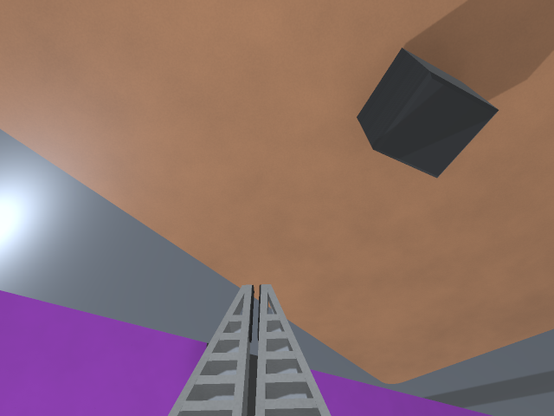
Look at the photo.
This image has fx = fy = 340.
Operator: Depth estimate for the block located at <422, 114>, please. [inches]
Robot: 5.1 inches or so.
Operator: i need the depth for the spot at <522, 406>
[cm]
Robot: That's 40.1 centimetres.
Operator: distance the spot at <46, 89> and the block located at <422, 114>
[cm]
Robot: Straight line: 16.1 centimetres.
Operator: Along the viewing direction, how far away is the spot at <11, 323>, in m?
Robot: The spot at <11, 323> sits about 0.460 metres away.
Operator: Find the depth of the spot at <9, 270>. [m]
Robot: Roughly 0.227 metres from the viewpoint.
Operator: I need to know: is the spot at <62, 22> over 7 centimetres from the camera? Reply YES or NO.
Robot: YES
